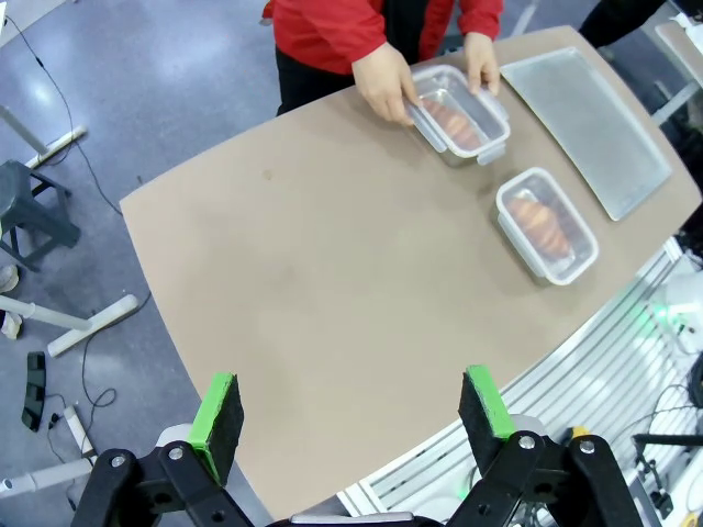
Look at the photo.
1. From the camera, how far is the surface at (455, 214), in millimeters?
654 mm.
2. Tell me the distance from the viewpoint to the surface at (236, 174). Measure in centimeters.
64.4 cm.
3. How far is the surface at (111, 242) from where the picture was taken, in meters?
1.474 m.
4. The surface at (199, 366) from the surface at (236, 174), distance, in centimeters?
32.1 cm.
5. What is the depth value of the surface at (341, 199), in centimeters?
64.4 cm.
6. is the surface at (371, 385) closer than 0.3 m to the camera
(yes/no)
No.
